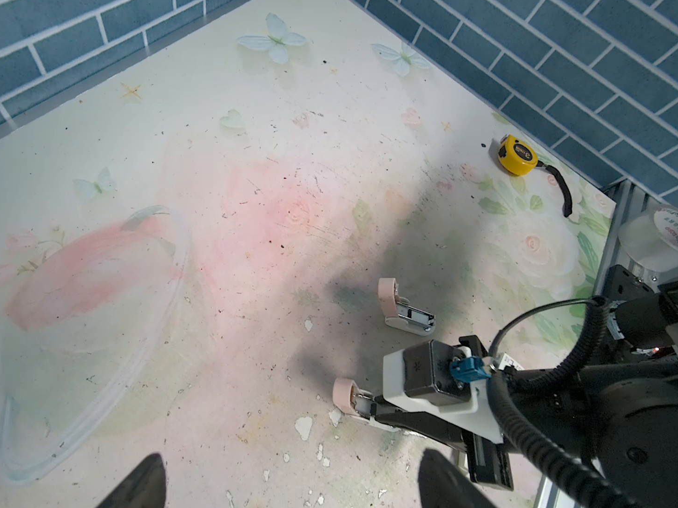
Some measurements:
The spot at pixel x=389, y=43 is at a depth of 63 centimeters.
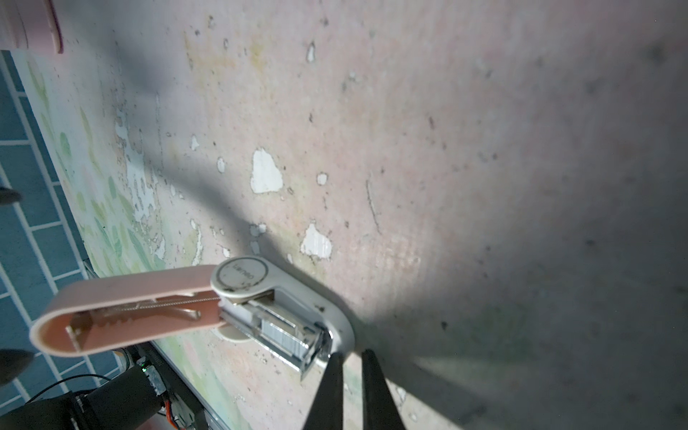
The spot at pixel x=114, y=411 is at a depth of 26 centimeters.
